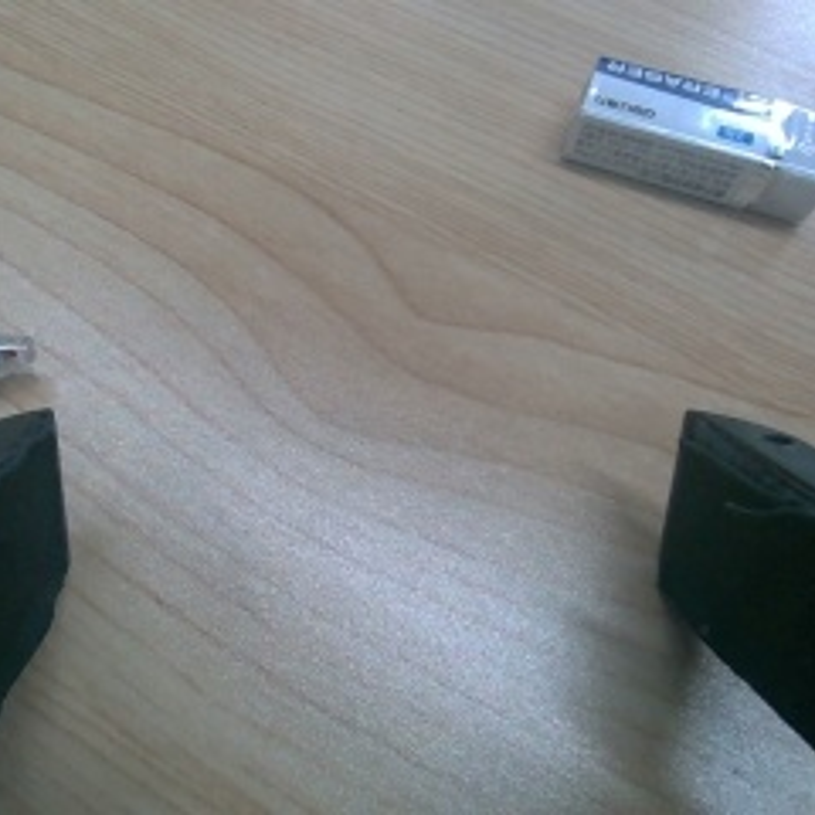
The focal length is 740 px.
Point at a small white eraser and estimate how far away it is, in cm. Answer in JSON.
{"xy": [714, 144], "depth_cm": 12.4}
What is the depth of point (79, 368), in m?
0.117
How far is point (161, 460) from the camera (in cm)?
10.9
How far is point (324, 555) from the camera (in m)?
0.103
